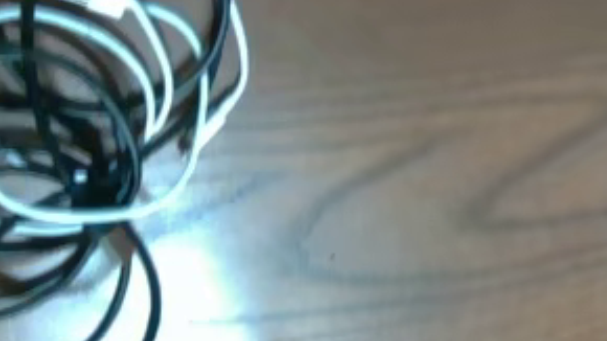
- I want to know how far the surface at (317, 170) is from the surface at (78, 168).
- roughly 4.2 inches
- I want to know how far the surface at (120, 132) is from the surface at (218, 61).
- roughly 2.0 inches
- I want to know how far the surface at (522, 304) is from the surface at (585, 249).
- roughly 1.8 inches
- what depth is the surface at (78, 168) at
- roughly 10.5 inches
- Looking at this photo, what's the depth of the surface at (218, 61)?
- roughly 11.1 inches
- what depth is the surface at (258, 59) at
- roughly 11.4 inches
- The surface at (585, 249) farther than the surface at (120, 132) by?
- roughly 4.0 inches
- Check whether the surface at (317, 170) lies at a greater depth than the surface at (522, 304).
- no
